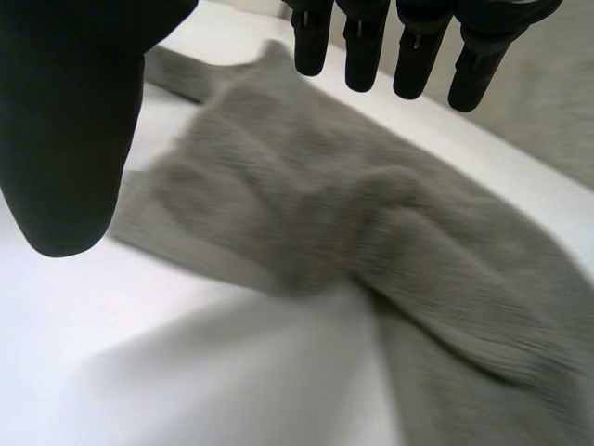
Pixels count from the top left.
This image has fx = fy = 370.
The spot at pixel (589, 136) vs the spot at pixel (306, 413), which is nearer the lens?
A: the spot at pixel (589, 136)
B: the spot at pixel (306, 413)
B
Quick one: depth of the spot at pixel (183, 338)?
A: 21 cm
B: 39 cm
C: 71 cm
A
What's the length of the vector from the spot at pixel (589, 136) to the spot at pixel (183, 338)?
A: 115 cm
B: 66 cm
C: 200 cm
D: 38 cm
B
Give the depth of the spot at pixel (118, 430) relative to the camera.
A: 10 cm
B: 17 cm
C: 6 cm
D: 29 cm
B
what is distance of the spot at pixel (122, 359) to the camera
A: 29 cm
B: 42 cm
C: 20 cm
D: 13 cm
C
